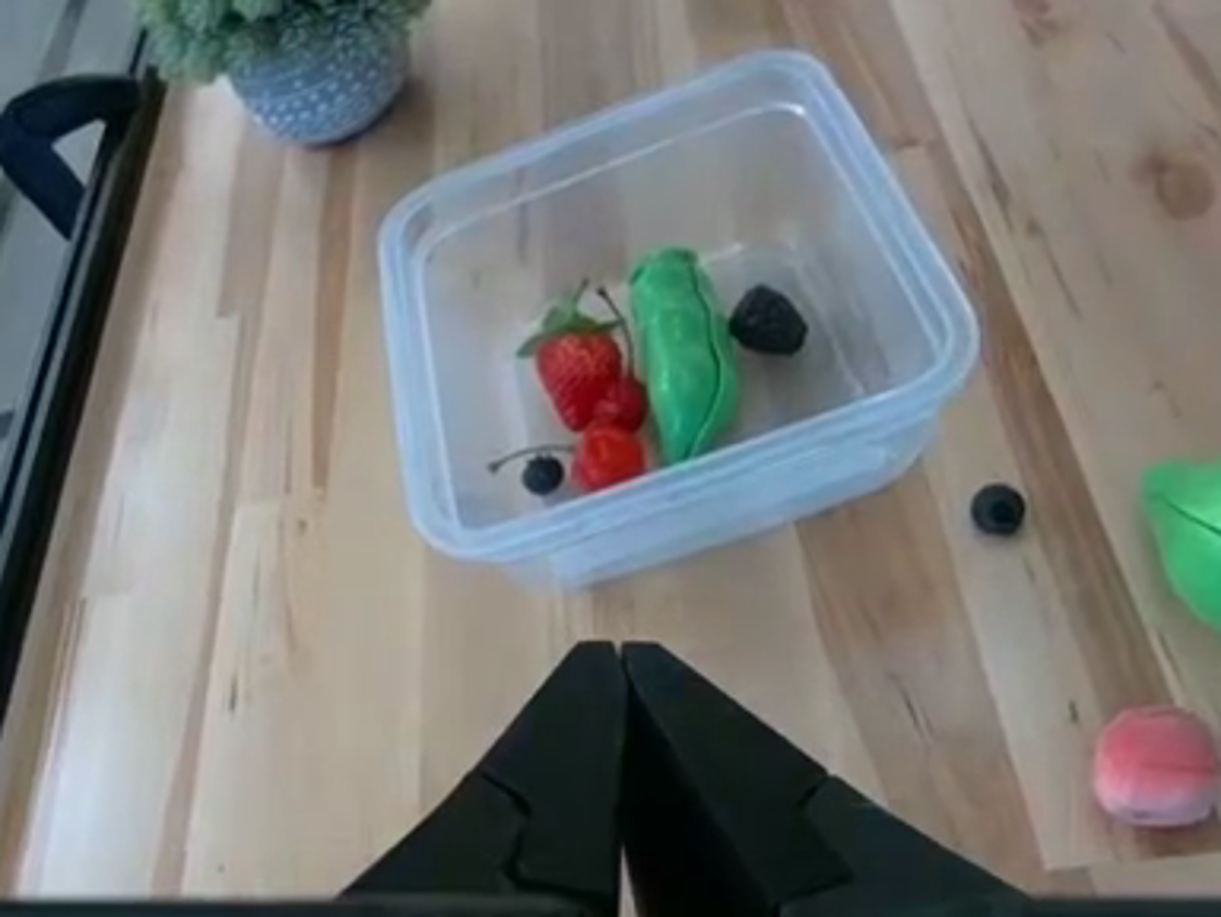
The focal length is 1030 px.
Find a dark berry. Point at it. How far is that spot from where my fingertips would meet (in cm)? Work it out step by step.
Where the fingertips would meet: pixel (636, 696), depth ≈ 11.0 cm
Dark berry: pixel (769, 328), depth ≈ 36.0 cm
Forward = object depth - fingertip depth = 36.0 - 11.0 = 25.0 cm
Right of the fingertips ≈ 7.0 cm
Down from the fingertips ≈ -8.5 cm
Distance = sqrt(forward^2 + right^2 + down^2) = sqrt(25.0^2 + 7.0^2 + (-8.5)^2) = 27.3 cm
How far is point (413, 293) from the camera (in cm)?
36.5
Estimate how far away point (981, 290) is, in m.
0.354
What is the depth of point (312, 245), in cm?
49.6
